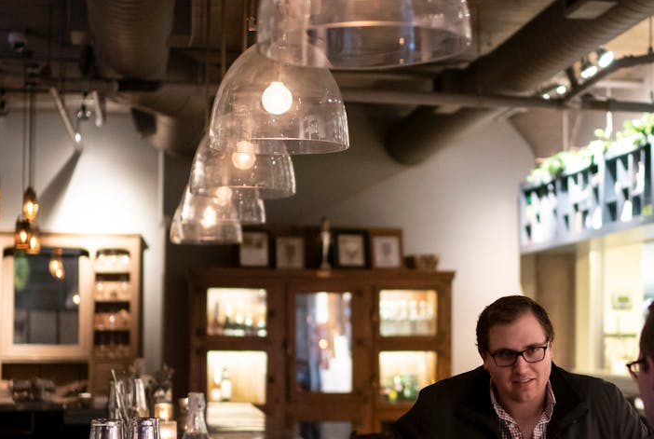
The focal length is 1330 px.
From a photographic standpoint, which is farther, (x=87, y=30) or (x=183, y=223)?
(x=87, y=30)

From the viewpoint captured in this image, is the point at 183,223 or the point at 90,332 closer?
the point at 183,223

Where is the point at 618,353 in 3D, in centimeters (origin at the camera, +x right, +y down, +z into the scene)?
(268, 123, 1208)

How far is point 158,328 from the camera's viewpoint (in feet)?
42.2

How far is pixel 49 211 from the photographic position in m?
12.9

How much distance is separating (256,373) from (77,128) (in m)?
2.92

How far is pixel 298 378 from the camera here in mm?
12108

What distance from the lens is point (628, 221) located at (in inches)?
390

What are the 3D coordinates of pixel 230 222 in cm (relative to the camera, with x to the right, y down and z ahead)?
(-44, 1, 625)

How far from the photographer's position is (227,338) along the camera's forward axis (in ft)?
39.3

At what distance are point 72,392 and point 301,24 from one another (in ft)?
28.8

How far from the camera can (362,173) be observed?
42.9 feet

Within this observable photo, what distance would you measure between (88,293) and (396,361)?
2.95m

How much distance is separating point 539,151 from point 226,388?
391 centimetres

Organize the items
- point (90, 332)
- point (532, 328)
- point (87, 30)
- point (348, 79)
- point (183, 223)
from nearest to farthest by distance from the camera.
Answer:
point (532, 328), point (183, 223), point (87, 30), point (348, 79), point (90, 332)

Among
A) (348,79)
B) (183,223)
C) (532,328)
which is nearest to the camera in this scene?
(532,328)

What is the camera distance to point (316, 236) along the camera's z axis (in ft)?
41.6

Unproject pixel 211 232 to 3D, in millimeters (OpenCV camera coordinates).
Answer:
(-525, 61, 6208)

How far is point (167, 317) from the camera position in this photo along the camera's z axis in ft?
41.5

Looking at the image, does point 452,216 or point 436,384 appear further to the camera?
point 452,216

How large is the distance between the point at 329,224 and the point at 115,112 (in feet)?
7.67

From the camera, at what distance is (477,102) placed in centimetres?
966

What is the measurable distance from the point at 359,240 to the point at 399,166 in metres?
0.90
